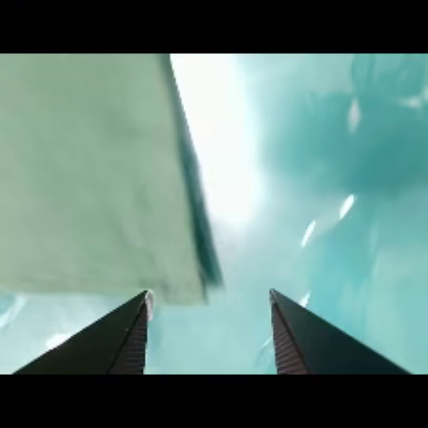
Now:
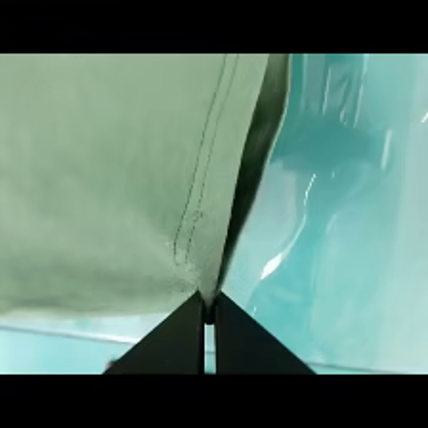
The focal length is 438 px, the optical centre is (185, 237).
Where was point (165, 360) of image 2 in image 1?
on the gripper
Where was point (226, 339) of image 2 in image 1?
on the gripper
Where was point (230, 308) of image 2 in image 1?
on the gripper
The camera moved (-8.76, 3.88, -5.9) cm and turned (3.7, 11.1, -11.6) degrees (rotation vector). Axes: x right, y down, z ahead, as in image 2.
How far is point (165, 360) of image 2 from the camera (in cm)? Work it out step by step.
Same point in image 1: it moves with the camera, so can't triangulate
Depth ≈ 11.0 cm
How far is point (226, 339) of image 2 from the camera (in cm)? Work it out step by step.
Same point in image 1: it moves with the camera, so can't triangulate
Depth ≈ 12.8 cm
